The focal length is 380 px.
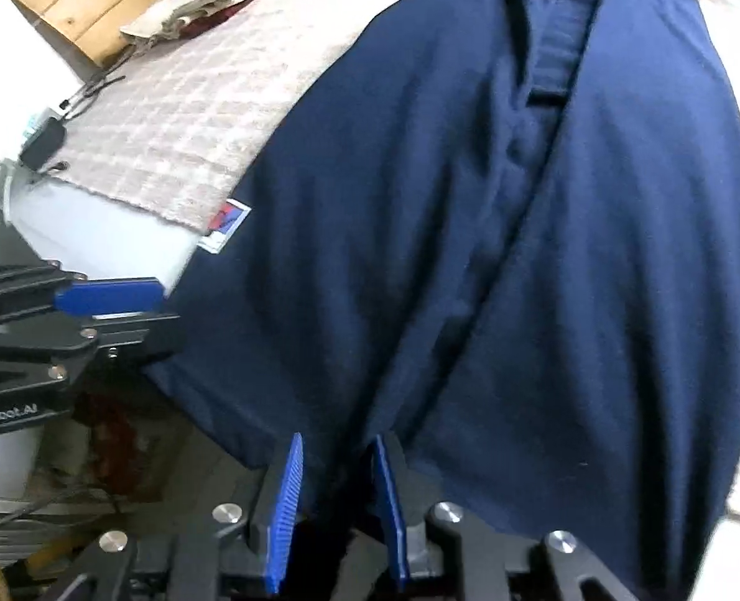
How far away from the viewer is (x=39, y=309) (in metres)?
0.122

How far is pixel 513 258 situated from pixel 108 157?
14.74 inches

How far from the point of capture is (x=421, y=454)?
4.94 inches

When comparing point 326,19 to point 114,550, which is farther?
point 326,19

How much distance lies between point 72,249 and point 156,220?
0.349 ft

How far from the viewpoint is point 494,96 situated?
17.5 cm

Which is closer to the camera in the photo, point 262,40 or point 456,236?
point 456,236

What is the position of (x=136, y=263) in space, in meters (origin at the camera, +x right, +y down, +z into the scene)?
(-0.153, -0.029, 0.219)

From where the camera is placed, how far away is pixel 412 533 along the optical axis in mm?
67

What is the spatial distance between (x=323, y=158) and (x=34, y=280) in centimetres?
15.2

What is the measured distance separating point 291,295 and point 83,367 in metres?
0.095

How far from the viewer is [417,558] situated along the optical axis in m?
0.063

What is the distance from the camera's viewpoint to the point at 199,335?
168 millimetres

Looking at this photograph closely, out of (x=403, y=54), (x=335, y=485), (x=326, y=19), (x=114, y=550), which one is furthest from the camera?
(x=326, y=19)

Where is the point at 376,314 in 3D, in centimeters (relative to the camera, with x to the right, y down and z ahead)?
(0.3, 0.5, 15.1)

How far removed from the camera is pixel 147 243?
0.224 meters

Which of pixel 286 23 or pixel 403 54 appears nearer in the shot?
pixel 403 54

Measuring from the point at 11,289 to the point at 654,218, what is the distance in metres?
0.272

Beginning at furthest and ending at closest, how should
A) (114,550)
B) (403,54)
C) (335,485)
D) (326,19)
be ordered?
(326,19) > (403,54) > (335,485) > (114,550)

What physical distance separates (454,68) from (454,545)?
0.240m

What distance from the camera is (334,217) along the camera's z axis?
172mm

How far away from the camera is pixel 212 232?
192 millimetres

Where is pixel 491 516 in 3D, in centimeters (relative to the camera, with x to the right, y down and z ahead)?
(4.4, 7.3, 11.3)
